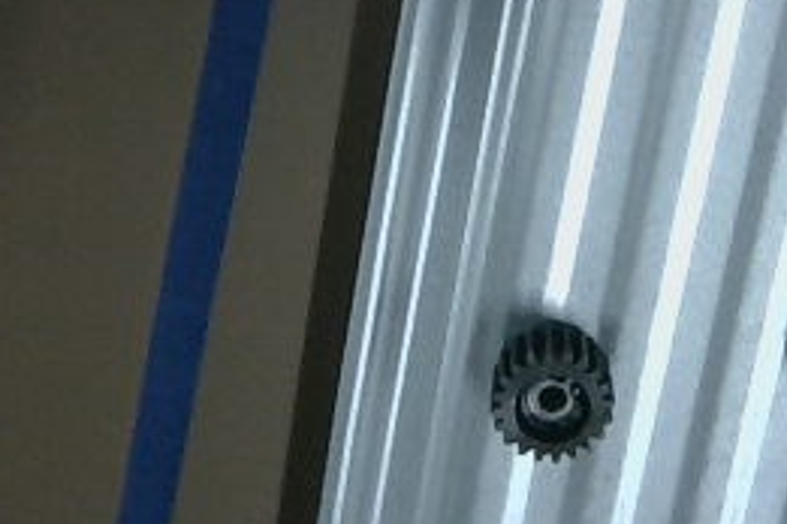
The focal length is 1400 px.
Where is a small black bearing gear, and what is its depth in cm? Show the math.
Pixel: (550, 377)
Edges: (553, 320), (553, 459)
Apparent size = 459 - 320 = 139 px
Physical size ~ 2.4 cm
Distance from the camera = focal length * physical size / apparent size = 1400 * 2.4 / 139 = 24.2 cm
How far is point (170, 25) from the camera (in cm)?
24.2
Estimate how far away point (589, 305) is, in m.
0.251
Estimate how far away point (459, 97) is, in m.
0.241
